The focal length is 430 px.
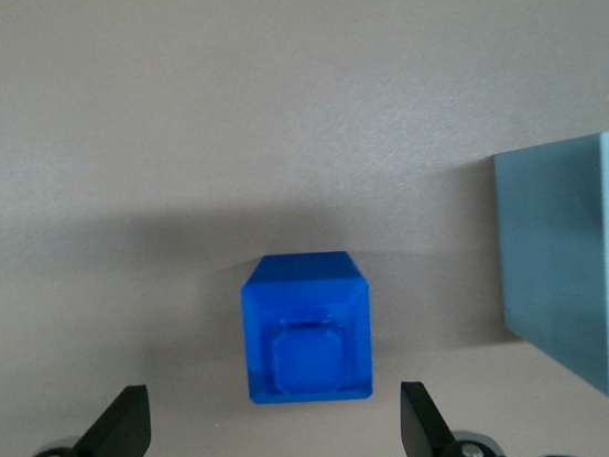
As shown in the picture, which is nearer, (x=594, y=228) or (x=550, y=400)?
(x=594, y=228)

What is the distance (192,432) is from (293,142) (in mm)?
162

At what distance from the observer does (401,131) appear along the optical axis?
0.696 feet

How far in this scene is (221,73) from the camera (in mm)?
210

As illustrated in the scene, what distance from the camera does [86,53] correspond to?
20.9 centimetres

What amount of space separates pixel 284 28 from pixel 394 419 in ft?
0.684

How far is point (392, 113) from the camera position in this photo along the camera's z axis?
0.212 metres

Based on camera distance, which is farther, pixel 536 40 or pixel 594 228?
pixel 536 40

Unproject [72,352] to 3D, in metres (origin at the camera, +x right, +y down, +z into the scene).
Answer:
(-0.122, 0.066, 0.221)

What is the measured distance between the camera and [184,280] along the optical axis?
0.218 meters

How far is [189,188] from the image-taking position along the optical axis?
0.214 m

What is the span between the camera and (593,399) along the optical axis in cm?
22.3

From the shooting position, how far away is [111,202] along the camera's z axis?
215mm

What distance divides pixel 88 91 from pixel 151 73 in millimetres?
33

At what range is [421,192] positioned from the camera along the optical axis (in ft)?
0.703

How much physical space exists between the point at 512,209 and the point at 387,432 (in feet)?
0.433

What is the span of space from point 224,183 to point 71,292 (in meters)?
0.098

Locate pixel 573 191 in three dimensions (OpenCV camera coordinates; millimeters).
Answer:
(96, -13, 150)

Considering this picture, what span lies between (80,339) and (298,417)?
12.2 centimetres

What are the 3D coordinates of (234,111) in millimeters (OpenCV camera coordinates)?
(-35, -58, 212)

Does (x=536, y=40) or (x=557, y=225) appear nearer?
(x=557, y=225)
